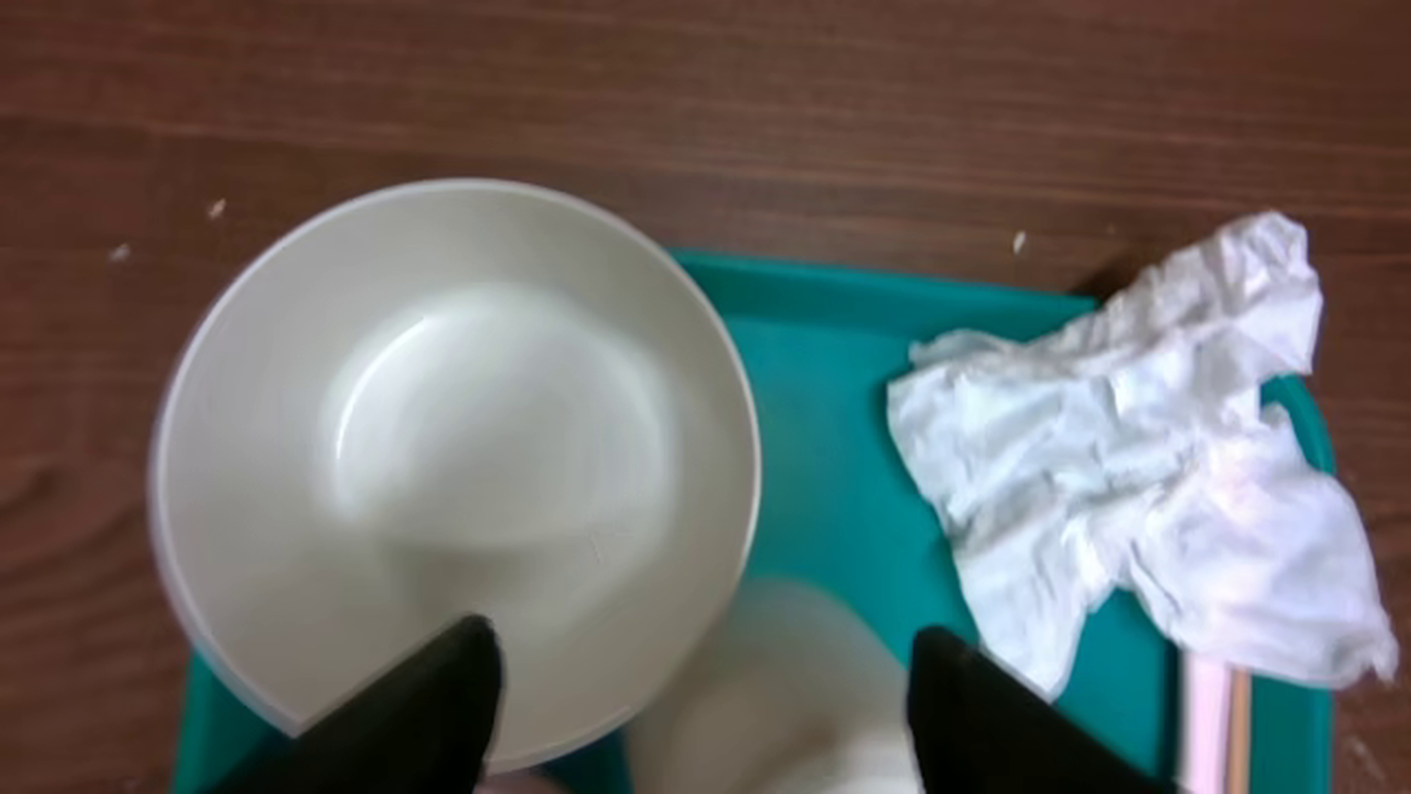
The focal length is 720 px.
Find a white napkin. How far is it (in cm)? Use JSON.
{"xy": [1110, 473], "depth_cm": 18.9}
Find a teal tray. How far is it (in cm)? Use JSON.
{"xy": [825, 323], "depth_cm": 20.2}
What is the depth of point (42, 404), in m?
0.181
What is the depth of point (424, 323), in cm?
17.3
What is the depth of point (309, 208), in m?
0.192
